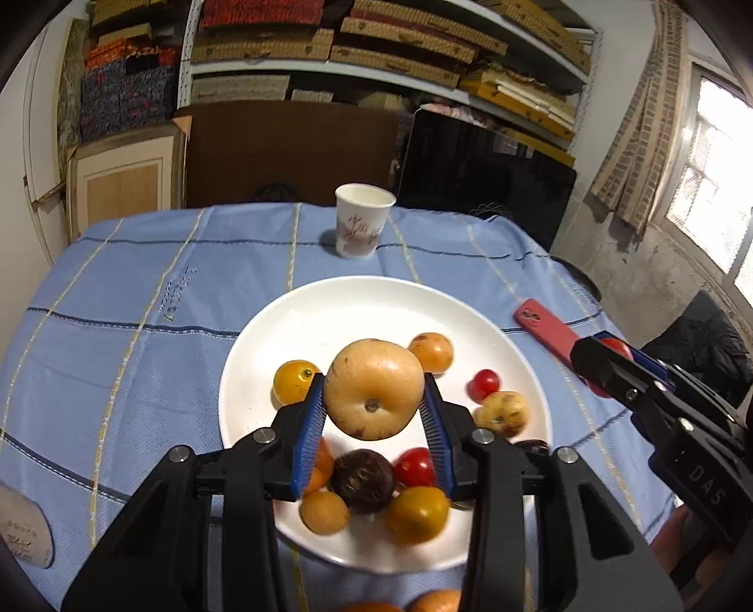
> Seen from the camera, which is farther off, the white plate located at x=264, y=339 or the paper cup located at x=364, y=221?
Comparing how far the white plate located at x=264, y=339 and the paper cup located at x=364, y=221 are from the camera, the farther is the paper cup.
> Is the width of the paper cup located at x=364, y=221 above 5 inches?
Nope
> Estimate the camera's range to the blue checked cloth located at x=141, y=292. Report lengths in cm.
Measured from the camera, the blue checked cloth located at x=141, y=292 is 25.0 centimetres away.
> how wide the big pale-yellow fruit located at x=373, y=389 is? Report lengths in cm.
Edge to edge, the big pale-yellow fruit located at x=373, y=389 spans 3.7 centimetres.
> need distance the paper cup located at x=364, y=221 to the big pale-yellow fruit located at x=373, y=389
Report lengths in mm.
The actual distance between the paper cup located at x=364, y=221 and the big pale-yellow fruit located at x=373, y=389 is close to 264 millimetres.
